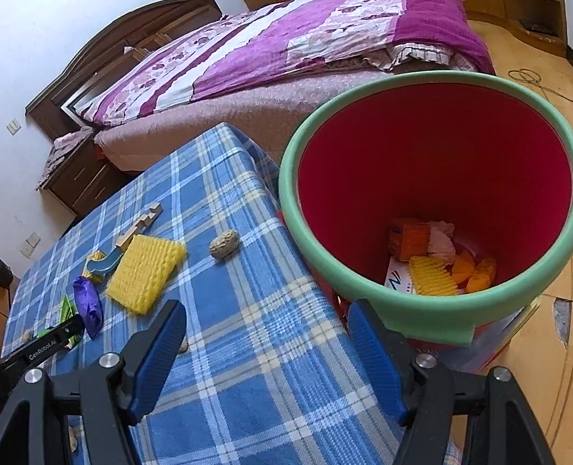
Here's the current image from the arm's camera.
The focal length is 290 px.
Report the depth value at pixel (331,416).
131 mm
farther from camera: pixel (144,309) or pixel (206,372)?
pixel (144,309)
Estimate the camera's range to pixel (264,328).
182 mm
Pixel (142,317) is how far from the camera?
227 mm
